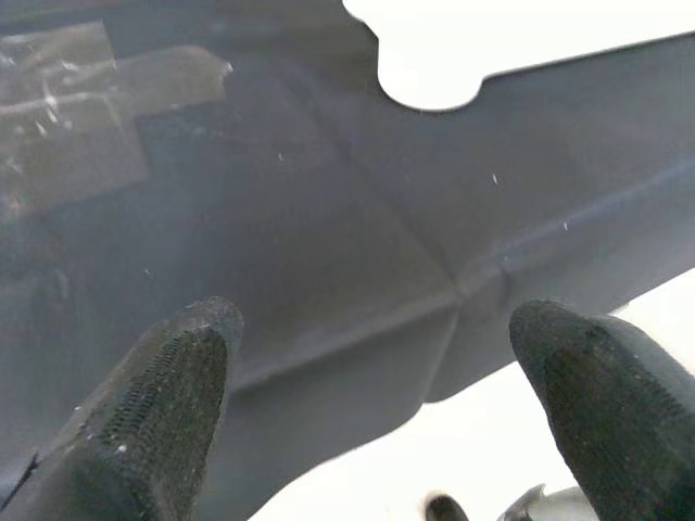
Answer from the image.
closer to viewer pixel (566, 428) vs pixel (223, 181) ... Pixel (566, 428)
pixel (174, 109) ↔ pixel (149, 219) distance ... 3 inches
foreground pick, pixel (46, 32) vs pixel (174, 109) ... Pixel (174, 109)
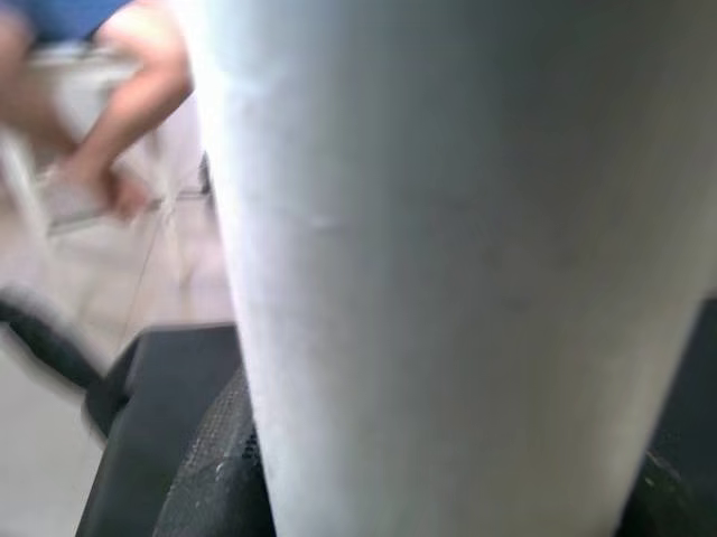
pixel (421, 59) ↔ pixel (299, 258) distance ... 1 inch
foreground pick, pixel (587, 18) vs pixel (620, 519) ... Pixel (587, 18)
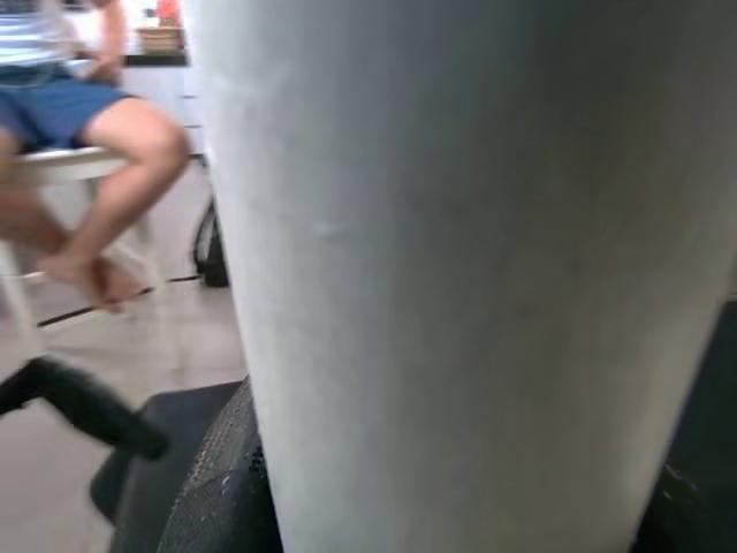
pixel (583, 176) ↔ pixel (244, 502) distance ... 2 inches
